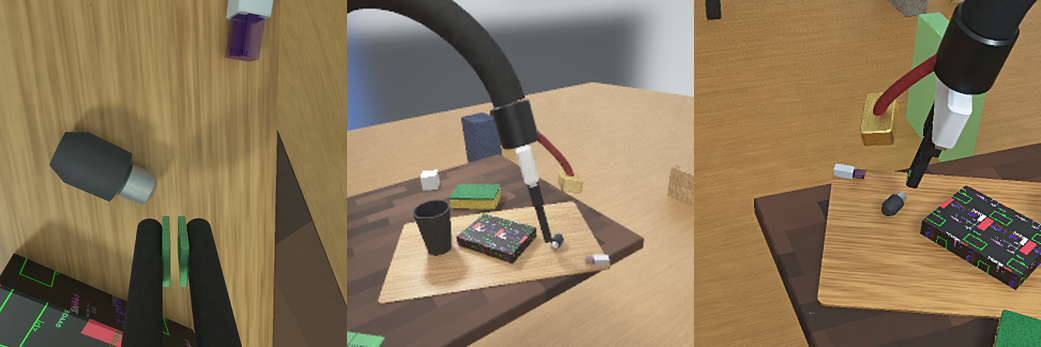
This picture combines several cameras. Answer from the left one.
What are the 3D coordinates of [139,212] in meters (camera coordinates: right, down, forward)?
(-0.015, 0.017, 0.128)

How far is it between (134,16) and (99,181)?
2.51 inches

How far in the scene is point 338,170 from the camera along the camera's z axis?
43.96 inches

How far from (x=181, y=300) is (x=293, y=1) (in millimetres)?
1054

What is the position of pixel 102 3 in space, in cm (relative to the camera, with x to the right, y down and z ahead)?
(-2.6, -6.2, 10.6)

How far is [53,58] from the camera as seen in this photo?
10.6 cm

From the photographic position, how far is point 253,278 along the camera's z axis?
152mm

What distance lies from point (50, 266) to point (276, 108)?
0.399ft

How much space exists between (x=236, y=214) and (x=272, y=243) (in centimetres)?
2.7

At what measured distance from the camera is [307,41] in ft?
3.180

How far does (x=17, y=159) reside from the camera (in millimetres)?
110

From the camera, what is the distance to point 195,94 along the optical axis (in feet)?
0.402

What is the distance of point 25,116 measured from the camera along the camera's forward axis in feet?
0.353

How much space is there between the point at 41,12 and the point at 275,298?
17.3 cm

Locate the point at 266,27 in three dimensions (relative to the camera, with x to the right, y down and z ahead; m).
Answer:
(0.039, -0.061, 0.124)

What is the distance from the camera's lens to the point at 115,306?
0.413 feet

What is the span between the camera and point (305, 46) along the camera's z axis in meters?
0.970
